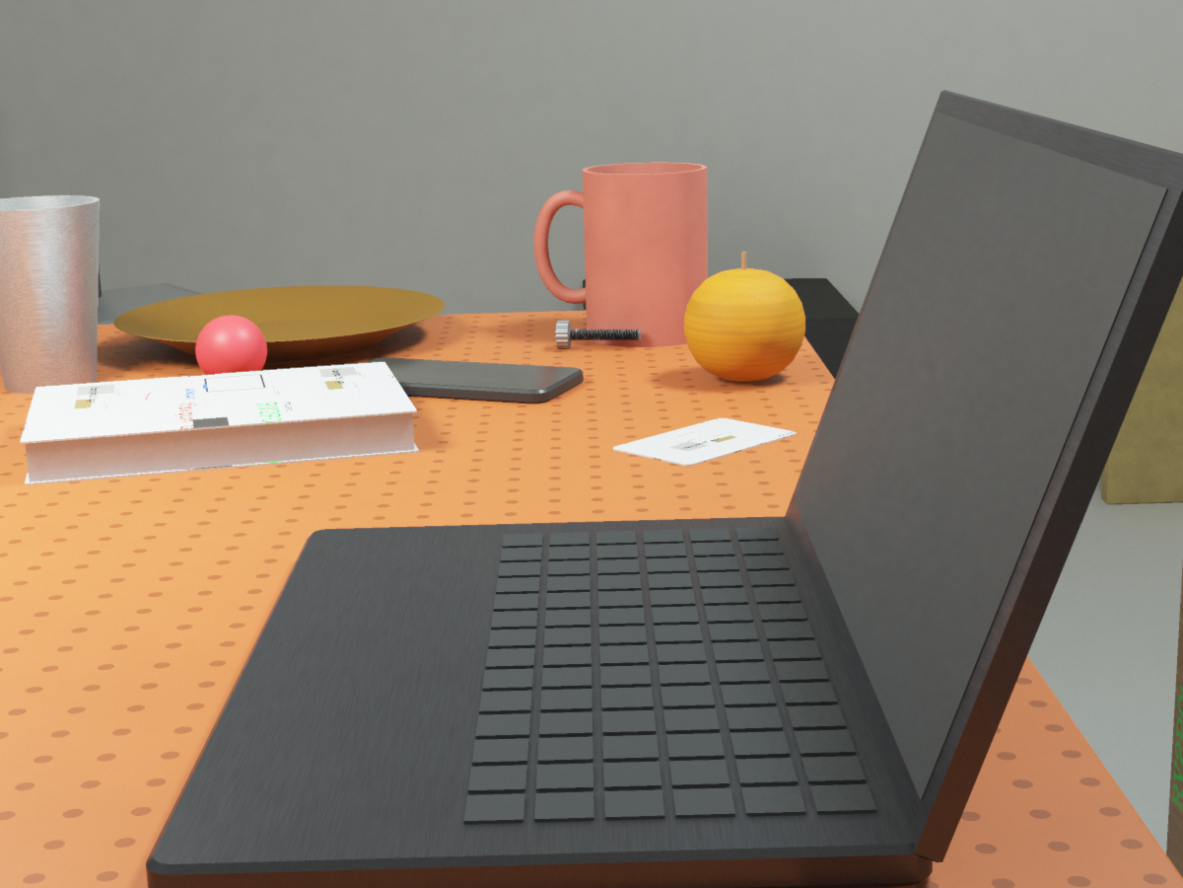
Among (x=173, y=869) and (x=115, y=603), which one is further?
(x=115, y=603)

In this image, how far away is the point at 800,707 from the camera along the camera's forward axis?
1.810 feet

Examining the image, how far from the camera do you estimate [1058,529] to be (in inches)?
17.41

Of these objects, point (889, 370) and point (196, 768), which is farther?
point (889, 370)

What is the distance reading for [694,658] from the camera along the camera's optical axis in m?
0.595

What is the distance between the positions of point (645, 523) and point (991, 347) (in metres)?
0.245

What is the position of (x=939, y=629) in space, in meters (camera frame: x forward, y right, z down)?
(0.498, 0.097, 0.052)

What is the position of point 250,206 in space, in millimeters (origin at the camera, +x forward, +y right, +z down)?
(4241, -804, -560)

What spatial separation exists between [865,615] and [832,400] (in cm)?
17.0

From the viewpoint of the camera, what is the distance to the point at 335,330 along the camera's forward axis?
125.3 cm

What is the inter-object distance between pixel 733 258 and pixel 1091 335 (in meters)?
3.674

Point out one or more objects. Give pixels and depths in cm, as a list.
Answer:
- laptop (729, 634): 61.6 cm
- cup (48, 291): 107.4 cm

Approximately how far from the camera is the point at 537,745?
532 mm

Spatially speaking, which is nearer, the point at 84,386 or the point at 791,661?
the point at 791,661

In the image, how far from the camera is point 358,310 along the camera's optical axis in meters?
1.297

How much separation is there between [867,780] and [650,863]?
0.244ft

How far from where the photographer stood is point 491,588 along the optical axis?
2.211 feet

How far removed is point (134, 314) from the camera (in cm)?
124.4
